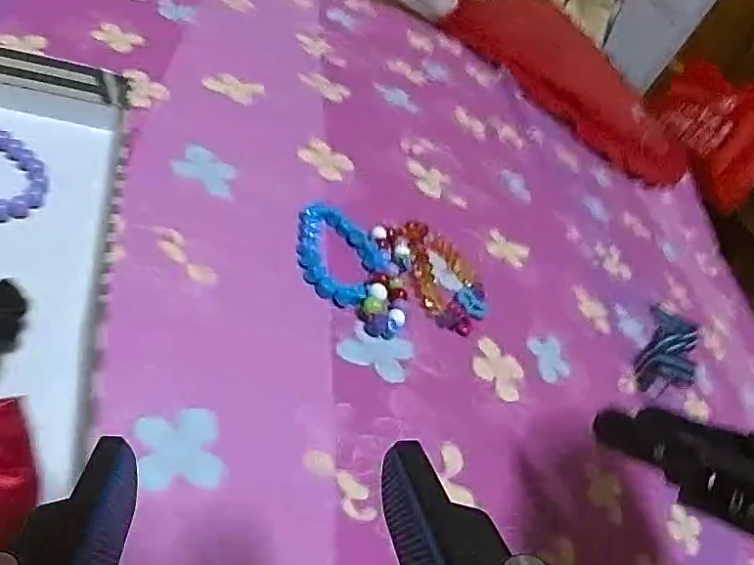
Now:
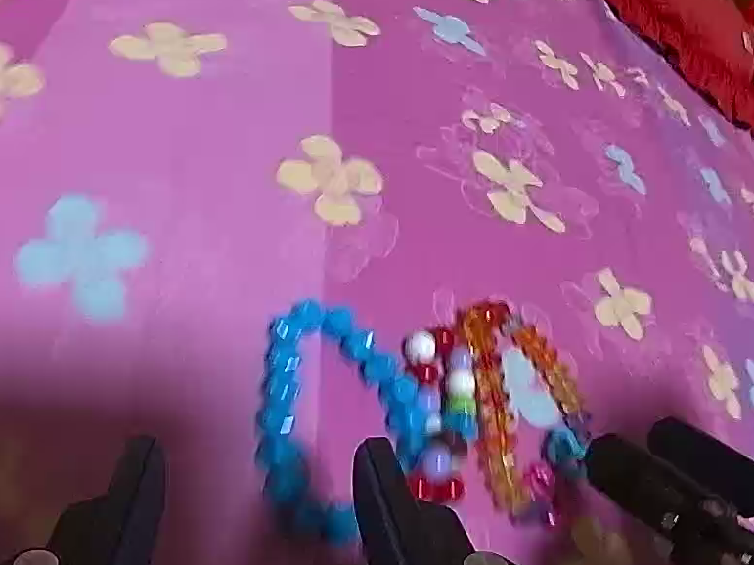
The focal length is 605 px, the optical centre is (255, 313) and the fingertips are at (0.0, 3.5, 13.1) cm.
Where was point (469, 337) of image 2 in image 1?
[405, 233]
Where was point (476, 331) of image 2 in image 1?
[410, 233]
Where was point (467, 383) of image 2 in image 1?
[405, 251]
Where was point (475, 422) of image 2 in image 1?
[410, 270]
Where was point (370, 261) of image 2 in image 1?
[349, 195]
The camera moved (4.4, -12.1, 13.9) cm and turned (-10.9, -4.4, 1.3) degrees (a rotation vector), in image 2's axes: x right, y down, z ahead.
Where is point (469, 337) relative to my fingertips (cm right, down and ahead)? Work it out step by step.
Match in image 1: (405, 233)
Lens distortion: small
Without the rotation = (405, 233) rotated by (10.9, 4.4, -1.3) degrees = (460, 104)
Parallax in y = 104 - 337 = -233 px
Pixels from centre = 104 - 313 = -209 px
Depth = (focal length × move down - pixels from centre × move ahead) / parallax = (605 × (-12.1) - (-209) × 13.9) / (-233) = (-7320.5 - (-2905.1)) / (-233) = -4415.4 / (-233) = 19.0 cm
Right of the camera ≈ 7.0 cm
Down from the camera ≈ 0.8 cm
From the fingertips = (right, down, depth) - fingertips = (7.0, 0.8, 19.0) - (0.0, 3.5, 13.1) = (7.0, -2.7, 5.9) cm
Would closing now pinch that exact spot? no
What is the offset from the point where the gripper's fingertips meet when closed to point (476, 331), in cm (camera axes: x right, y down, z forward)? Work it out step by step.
Match in image 1: (410, 233)
Lens distortion: small
Without the rotation = (410, 233) rotated by (10.9, 4.4, -1.3) degrees = (466, 103)
Parallax in y = 103 - 331 = -228 px
Pixels from centre = 103 - 313 = -210 px
Depth = (focal length × move down - pixels from centre × move ahead) / parallax = (605 × (-12.1) - (-210) × 13.9) / (-228) = (-7320.5 - (-2919)) / (-228) = -4401.5 / (-228) = 19.3 cm
Right of the camera ≈ 7.4 cm
Down from the camera ≈ 0.6 cm
From the fingertips = (right, down, depth) - fingertips = (7.4, 0.6, 19.3) - (0.0, 3.5, 13.1) = (7.4, -2.9, 6.2) cm
Would closing now pinch that exact spot? no
